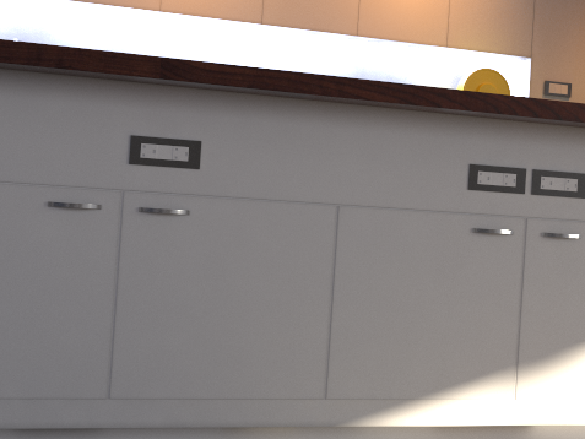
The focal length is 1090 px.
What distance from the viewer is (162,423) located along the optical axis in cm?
262

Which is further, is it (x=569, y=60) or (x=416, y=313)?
(x=569, y=60)

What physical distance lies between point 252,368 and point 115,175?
56 cm

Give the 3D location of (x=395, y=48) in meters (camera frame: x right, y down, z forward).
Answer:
(0.55, -0.91, 5.76)

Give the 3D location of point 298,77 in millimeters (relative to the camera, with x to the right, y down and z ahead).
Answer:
(15, -331, 2551)

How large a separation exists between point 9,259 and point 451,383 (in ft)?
3.67

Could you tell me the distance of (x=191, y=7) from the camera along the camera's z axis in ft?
17.3

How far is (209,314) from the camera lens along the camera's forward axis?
2.64 meters

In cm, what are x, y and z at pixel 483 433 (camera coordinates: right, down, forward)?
(51, 57, 287)

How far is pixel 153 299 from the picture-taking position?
261cm

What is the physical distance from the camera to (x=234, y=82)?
2.52 m

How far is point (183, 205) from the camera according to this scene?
2616 mm

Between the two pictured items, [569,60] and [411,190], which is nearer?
[411,190]

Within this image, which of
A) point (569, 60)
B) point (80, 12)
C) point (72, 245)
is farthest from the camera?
point (569, 60)

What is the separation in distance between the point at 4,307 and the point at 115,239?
282 mm

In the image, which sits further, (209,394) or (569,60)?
(569,60)

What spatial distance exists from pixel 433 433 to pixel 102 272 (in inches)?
37.4

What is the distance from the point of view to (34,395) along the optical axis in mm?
2552

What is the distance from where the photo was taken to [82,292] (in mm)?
2570

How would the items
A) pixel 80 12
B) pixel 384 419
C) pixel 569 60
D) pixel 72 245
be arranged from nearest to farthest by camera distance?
pixel 72 245 < pixel 384 419 < pixel 80 12 < pixel 569 60

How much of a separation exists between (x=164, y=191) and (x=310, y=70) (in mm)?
3156

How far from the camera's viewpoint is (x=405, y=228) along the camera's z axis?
2.75 meters

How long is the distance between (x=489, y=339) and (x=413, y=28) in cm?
302
